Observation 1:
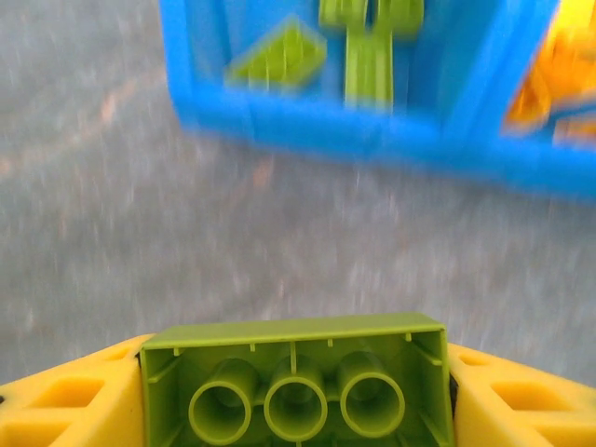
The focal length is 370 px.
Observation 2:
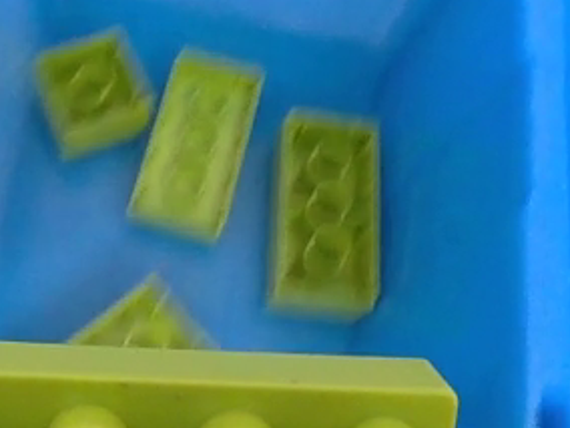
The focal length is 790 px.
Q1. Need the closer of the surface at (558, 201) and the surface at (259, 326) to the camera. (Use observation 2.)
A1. The surface at (558, 201).

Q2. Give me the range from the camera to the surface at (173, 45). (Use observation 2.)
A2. 29.8cm.

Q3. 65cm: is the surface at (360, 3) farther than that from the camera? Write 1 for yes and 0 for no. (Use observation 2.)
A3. 0

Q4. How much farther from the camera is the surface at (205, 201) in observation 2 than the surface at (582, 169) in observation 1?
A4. 7.5cm.

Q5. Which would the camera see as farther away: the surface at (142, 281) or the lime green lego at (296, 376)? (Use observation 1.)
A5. The surface at (142, 281).

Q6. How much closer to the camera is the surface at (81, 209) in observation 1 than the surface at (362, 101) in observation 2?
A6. 8.7cm.

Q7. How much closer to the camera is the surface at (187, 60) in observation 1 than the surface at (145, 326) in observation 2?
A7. 6.3cm.

